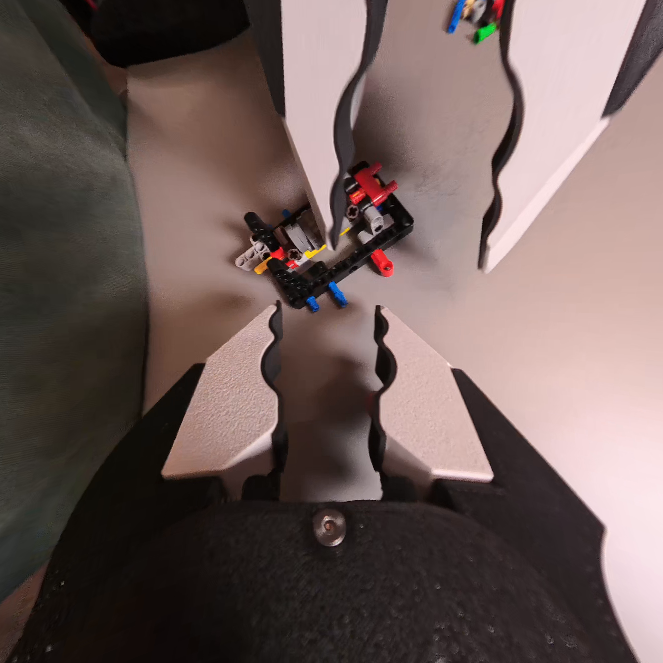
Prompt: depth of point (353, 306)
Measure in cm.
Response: 17.2 cm

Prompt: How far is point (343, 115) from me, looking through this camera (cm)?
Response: 9.9 cm

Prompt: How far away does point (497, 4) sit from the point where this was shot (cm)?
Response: 17.6 cm

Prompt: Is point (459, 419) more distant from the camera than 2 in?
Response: yep

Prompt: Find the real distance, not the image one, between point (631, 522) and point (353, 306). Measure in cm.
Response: 16.3 cm

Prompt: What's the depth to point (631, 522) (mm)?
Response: 123 mm

